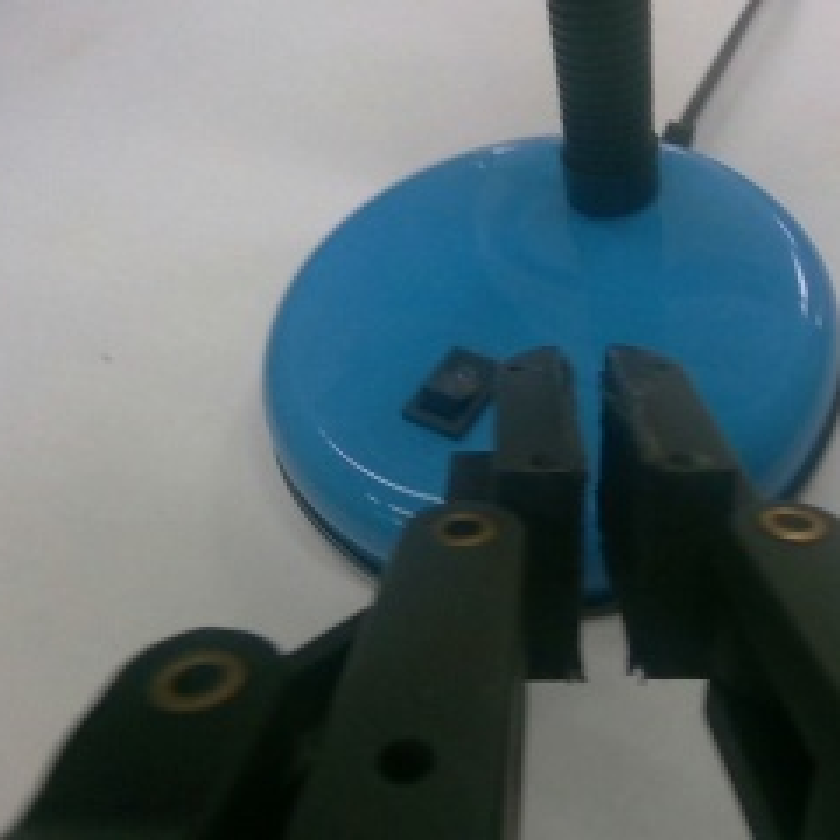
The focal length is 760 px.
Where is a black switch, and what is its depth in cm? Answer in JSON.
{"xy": [456, 390], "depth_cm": 15.8}
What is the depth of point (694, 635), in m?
0.08
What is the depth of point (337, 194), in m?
0.25
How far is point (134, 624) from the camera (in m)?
0.17
